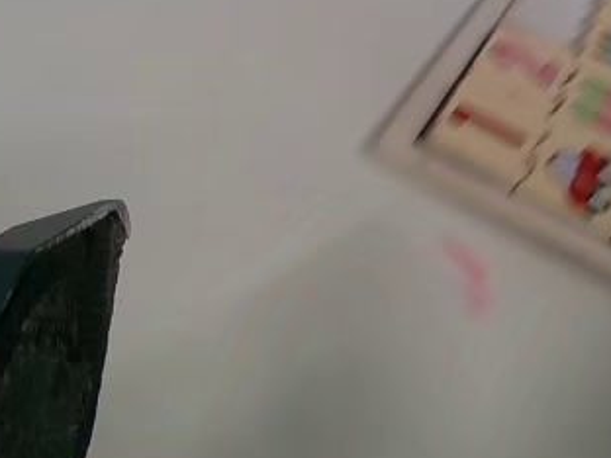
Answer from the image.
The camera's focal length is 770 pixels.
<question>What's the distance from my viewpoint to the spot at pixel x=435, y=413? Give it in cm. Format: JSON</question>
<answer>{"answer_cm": 15.6}</answer>
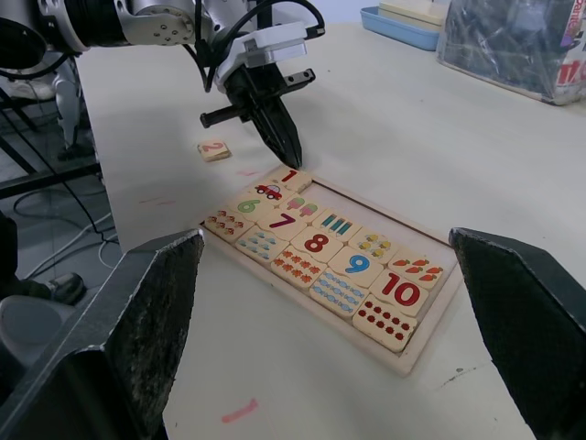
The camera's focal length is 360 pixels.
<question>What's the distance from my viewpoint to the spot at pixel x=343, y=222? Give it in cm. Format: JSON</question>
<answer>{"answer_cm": 29.9}</answer>
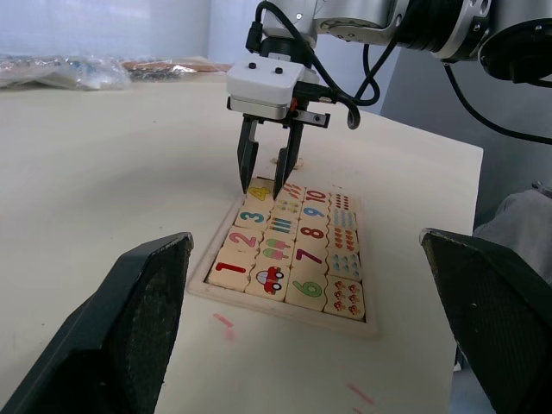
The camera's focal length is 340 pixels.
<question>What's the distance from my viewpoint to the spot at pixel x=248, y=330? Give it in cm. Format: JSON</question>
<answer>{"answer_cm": 20.4}</answer>
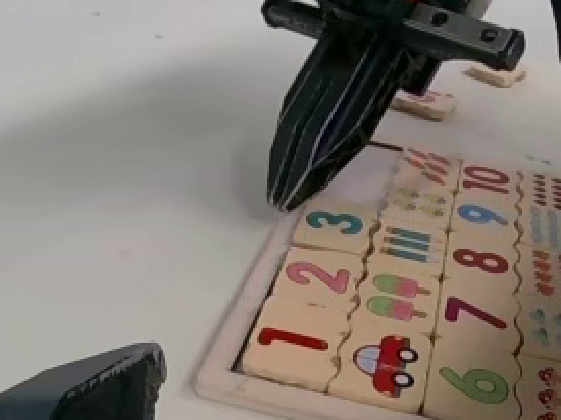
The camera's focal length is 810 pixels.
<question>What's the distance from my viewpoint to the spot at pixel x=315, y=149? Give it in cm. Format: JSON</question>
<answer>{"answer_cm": 30.2}</answer>
